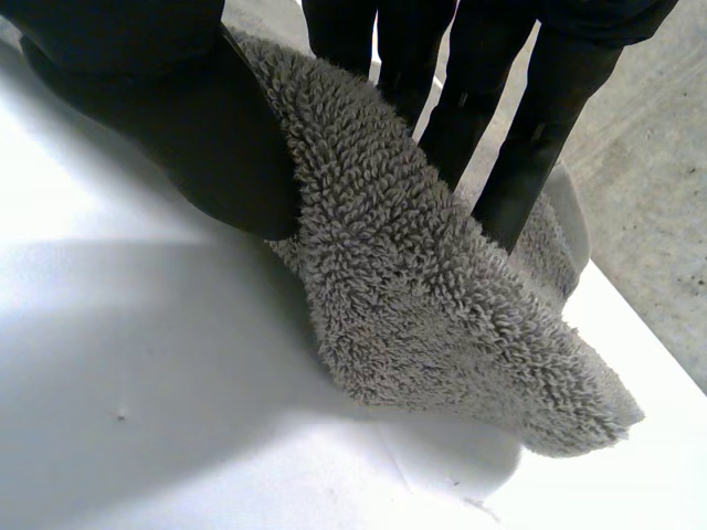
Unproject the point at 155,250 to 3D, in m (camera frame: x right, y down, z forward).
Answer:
(-0.058, -0.003, 0.130)

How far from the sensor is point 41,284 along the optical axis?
0.345 ft

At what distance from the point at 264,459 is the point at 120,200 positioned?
8.7 centimetres

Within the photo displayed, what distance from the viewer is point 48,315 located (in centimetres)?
10.2

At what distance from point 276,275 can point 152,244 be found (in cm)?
4.4

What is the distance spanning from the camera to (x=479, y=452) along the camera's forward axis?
0.578 ft

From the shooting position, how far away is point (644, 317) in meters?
0.555

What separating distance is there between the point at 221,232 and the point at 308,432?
0.236 feet

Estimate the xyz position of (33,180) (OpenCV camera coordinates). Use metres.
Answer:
(-0.087, -0.022, 0.118)

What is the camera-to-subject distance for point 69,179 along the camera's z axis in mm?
125

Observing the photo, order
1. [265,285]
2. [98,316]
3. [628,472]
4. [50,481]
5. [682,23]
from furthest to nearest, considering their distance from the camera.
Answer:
1. [682,23]
2. [628,472]
3. [265,285]
4. [98,316]
5. [50,481]

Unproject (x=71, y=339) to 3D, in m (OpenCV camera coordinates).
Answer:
(-0.066, 0.019, 0.103)

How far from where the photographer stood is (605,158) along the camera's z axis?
0.580 metres

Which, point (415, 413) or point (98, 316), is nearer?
point (98, 316)

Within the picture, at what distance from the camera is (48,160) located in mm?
124

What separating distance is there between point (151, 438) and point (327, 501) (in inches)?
2.05

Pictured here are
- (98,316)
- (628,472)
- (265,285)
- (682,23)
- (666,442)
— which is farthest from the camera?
(682,23)

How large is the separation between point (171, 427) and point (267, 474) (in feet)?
0.095

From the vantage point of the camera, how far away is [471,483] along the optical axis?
6.38 inches

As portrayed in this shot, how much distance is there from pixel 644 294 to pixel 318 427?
57.3 centimetres

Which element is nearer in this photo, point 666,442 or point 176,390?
point 176,390

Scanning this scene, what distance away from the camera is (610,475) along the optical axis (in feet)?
0.754

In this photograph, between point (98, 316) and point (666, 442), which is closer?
point (98, 316)
